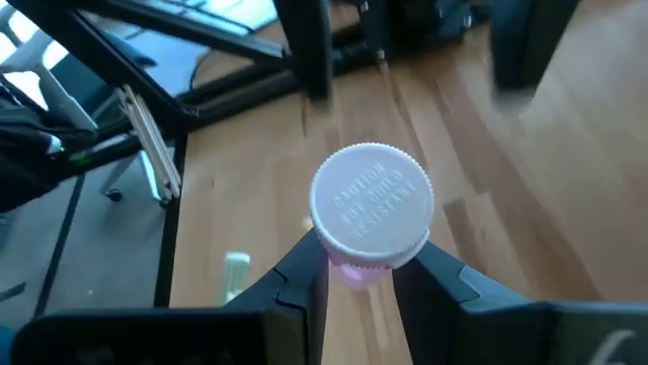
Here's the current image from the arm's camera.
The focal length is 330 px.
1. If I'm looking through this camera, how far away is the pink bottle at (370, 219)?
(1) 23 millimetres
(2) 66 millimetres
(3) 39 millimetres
(2)
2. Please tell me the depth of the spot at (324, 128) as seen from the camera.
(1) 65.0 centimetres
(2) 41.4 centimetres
(2)
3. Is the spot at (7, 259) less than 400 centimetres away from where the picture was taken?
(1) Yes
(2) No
(1)
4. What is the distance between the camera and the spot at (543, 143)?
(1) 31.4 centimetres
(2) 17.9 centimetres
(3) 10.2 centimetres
(1)
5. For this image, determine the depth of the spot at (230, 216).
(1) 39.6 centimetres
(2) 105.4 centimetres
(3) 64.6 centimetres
(1)
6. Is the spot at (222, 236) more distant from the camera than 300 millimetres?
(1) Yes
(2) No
(1)
